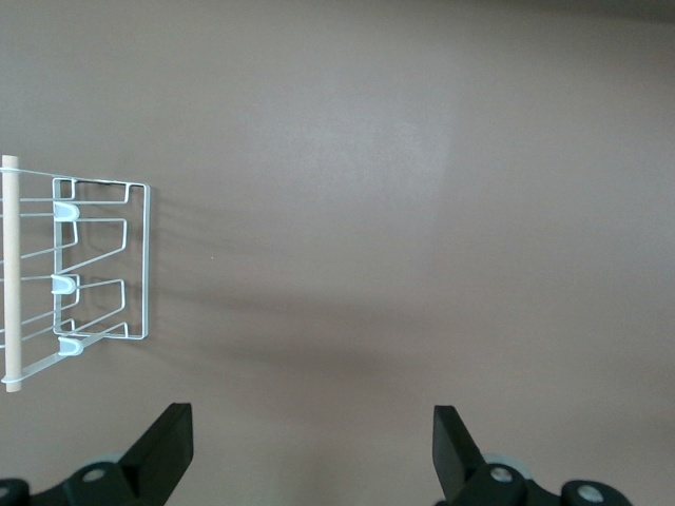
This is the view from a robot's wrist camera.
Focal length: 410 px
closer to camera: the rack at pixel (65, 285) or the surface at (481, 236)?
the rack at pixel (65, 285)
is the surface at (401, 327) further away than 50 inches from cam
no
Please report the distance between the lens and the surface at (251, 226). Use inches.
23.1 inches
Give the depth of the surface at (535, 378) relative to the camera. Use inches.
24.2 inches
